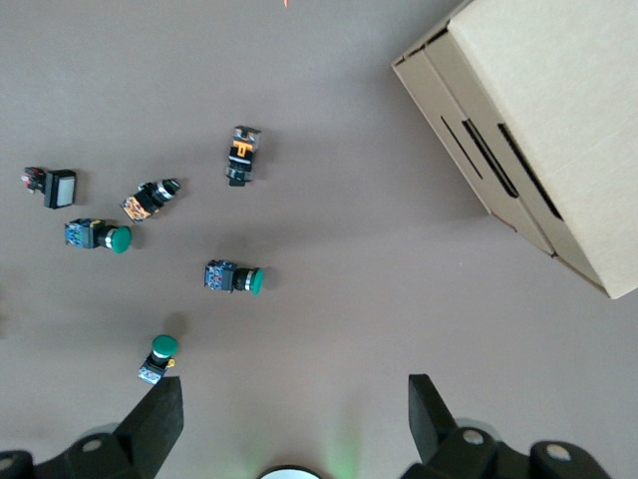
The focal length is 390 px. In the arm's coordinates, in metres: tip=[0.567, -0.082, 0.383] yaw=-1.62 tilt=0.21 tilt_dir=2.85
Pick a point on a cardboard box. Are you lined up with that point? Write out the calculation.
Cardboard box: at (523, 85)
Where the gripper would land: (324, 194)
Error right in the picture ≈ 0.137 m
Error up in the picture ≈ 0.124 m
Picture right, in the arm's axes = (cos(yaw), sin(yaw)) = (cos(-1.62), sin(-1.62)) = (-0.049, -0.999)
Picture up, in the arm's axes = (-sin(yaw), cos(yaw)) = (0.999, -0.049)
Move = error right × picture right + error up × picture up = 0.137 × (-0.049, -0.999) + 0.124 × (0.999, -0.049) = (0.117, -0.143) m
Goal = tip + move = (0.567, -0.082) + (0.117, -0.143) = (0.684, -0.225) m
Length of the move = √(0.117² + (-0.143)²) = 0.185 m
Lined up (within 0.02 m)? 0.185 ≥ 0.02, so no
